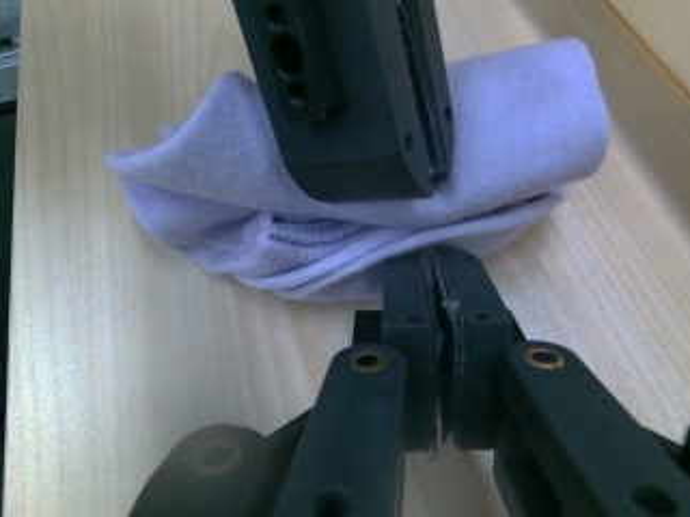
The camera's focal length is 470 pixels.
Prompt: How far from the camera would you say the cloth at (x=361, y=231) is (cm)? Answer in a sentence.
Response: Its depth is about 9.2 centimeters.

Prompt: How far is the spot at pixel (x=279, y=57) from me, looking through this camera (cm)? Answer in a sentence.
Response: It's 7.1 centimeters away.

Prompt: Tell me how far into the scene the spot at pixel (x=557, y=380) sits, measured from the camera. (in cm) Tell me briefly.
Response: Roughly 6.0 centimeters from the viewpoint.

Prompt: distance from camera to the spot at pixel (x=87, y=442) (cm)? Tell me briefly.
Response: Looks like 11.0 centimeters.

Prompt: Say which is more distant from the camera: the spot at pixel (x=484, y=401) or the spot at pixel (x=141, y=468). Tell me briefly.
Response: Looks like the spot at pixel (x=141, y=468).

